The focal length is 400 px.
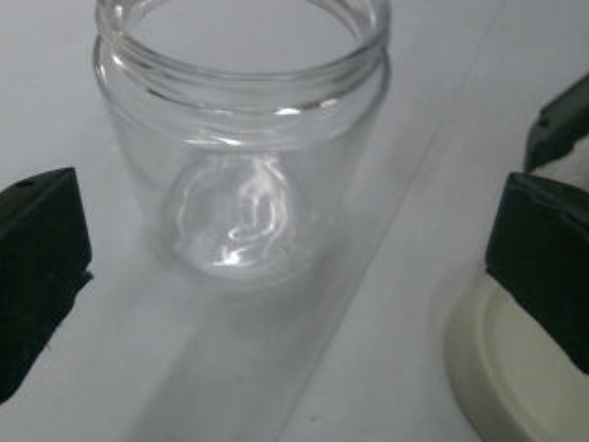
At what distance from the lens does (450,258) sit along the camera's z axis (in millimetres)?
191

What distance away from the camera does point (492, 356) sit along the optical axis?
15.1cm

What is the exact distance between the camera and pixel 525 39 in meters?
0.308

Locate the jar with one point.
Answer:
(242, 157)

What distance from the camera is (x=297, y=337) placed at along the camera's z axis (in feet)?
0.527

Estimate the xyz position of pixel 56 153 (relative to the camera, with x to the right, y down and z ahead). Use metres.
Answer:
(-0.121, -0.034, 0.194)

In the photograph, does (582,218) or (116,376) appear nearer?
(582,218)

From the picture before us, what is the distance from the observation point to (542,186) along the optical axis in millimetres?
75

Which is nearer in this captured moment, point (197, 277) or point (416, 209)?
point (197, 277)

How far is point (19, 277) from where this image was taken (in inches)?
2.48

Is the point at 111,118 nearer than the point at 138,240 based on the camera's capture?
No

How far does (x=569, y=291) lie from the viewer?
0.070 m

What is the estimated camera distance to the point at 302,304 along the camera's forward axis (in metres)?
0.169

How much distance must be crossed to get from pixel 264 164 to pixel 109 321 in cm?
10.4

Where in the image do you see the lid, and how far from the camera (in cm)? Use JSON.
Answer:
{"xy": [508, 387], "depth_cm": 14.6}

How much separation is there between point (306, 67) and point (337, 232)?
12.3 cm

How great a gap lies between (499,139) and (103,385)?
241mm

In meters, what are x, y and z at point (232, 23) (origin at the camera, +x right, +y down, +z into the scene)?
(-0.043, -0.136, 0.272)
